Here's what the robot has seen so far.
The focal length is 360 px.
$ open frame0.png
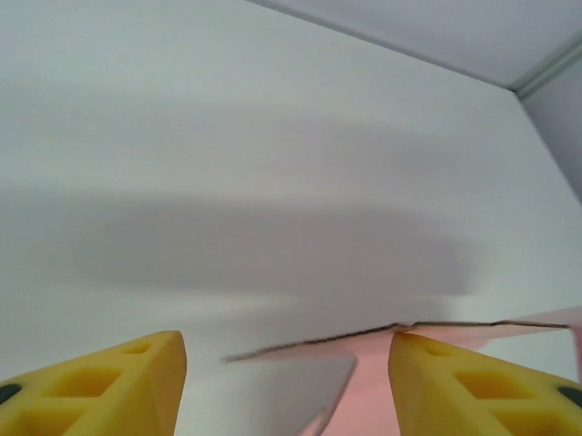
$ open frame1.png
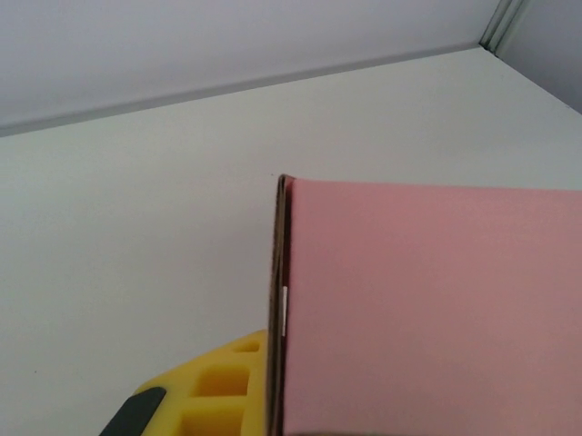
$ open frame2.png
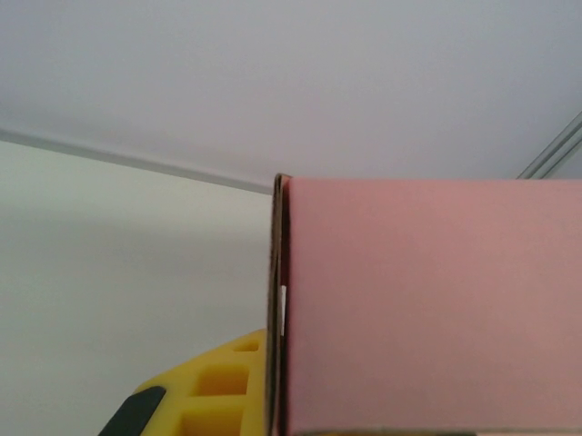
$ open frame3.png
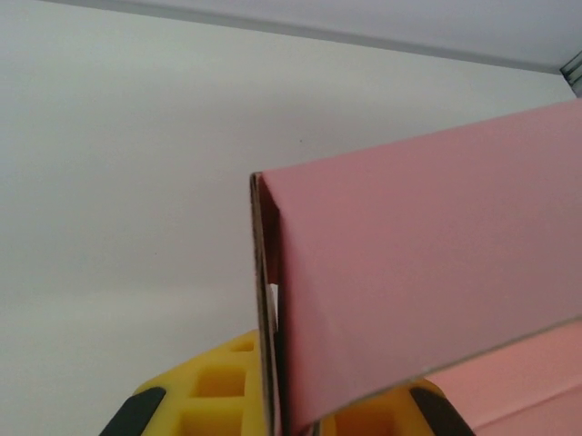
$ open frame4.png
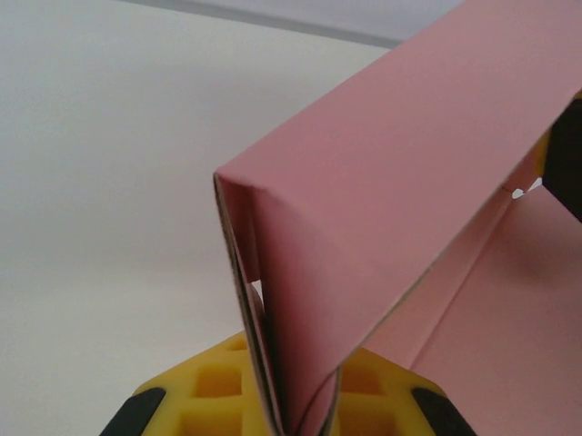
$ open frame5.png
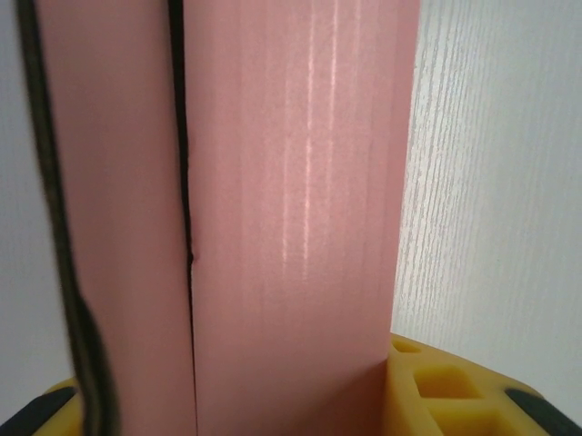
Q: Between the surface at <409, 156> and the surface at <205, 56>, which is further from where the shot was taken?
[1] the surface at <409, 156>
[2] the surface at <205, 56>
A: [1]
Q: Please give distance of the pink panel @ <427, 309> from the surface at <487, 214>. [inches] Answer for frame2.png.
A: 1 inch
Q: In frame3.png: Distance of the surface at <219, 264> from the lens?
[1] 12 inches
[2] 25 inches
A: [1]
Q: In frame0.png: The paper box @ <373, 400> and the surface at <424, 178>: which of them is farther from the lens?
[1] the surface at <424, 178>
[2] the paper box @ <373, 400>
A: [1]
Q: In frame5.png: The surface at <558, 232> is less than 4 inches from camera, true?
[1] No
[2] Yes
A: [1]
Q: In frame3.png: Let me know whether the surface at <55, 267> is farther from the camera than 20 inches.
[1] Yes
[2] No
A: [2]
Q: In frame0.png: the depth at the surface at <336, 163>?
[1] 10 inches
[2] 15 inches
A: [2]
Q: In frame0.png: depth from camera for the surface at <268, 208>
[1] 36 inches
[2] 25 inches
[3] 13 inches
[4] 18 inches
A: [3]
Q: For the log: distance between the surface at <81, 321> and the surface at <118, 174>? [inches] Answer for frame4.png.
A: 5 inches
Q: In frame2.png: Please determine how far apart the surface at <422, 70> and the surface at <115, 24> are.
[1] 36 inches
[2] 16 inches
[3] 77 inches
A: [2]
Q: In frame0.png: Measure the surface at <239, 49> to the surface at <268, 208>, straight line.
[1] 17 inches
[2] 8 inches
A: [2]
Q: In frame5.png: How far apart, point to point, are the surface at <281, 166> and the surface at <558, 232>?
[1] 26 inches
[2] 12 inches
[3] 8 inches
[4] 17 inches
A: [3]
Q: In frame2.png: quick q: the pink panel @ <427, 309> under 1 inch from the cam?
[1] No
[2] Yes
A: [1]
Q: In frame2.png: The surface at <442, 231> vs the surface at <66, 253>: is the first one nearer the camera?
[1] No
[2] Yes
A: [2]
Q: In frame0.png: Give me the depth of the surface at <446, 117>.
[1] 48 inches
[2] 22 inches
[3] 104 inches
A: [2]
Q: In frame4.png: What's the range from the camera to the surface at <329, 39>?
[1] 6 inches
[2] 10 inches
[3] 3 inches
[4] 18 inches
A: [4]
